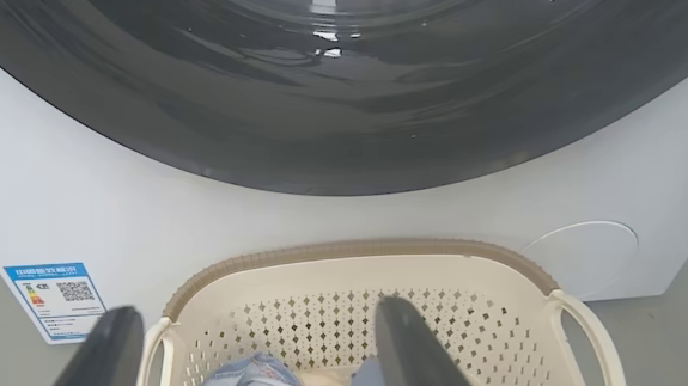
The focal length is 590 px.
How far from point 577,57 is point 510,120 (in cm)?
4.7

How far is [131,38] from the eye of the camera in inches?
12.11

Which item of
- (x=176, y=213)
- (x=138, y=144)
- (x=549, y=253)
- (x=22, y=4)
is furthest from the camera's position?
(x=549, y=253)

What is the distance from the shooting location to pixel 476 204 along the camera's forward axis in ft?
1.507

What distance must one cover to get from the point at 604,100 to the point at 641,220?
0.606ft

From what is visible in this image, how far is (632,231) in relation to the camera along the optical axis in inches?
19.70

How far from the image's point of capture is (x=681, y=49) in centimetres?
32.8

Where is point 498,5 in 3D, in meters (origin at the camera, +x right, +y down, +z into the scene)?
(0.083, -0.102, 0.339)

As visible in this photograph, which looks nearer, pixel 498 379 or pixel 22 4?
pixel 22 4

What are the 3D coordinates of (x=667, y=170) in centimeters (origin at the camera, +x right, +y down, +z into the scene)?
(23.1, -1.6, 45.5)

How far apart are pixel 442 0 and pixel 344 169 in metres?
0.112

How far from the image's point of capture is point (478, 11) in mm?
343

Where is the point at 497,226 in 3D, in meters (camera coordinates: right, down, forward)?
(0.117, 0.027, 0.478)

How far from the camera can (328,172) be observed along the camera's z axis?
0.370 metres

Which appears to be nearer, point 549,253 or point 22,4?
point 22,4

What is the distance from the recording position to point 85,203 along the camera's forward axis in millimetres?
411

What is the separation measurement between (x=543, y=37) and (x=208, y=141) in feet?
0.635

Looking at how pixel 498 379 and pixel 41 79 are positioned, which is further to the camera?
pixel 498 379

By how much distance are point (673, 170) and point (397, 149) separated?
225 mm

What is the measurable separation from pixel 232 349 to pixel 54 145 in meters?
0.216

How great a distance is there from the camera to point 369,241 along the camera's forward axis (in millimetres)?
468

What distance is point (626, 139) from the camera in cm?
43.0

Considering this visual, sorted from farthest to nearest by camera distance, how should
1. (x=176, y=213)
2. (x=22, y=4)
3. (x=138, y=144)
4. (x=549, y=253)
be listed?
1. (x=549, y=253)
2. (x=176, y=213)
3. (x=138, y=144)
4. (x=22, y=4)
